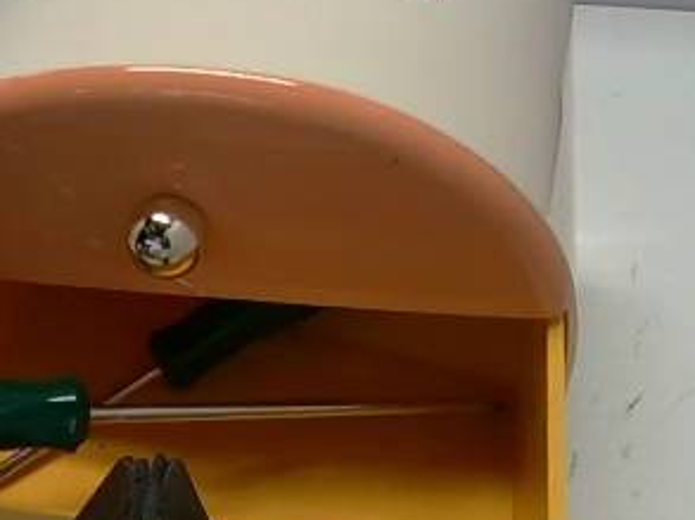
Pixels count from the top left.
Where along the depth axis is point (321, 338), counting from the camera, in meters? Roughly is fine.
Around 0.36 meters.

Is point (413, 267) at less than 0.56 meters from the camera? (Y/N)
Y

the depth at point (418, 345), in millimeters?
It's about 356 millimeters away.

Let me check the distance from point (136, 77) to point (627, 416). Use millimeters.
Around 306 millimeters.

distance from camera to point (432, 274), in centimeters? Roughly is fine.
Looks like 26 centimeters.

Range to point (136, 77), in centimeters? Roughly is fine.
Looks like 23 centimeters.

